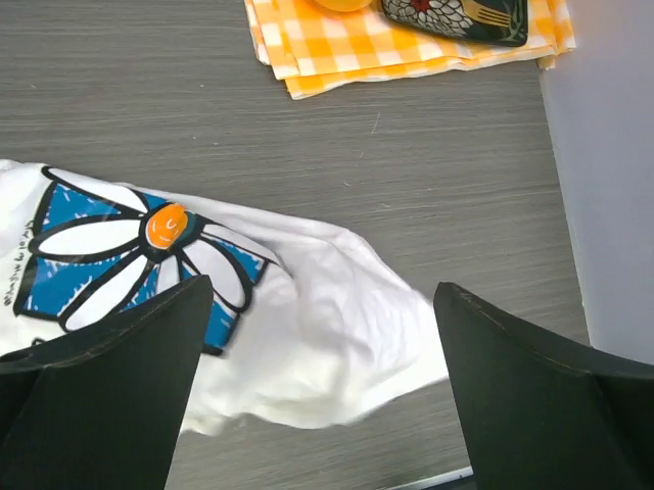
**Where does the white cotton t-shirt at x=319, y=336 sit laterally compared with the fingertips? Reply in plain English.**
Maybe 0.5 cm to the left.

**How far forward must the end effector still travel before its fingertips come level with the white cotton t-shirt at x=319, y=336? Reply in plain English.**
Approx. 7.7 cm.

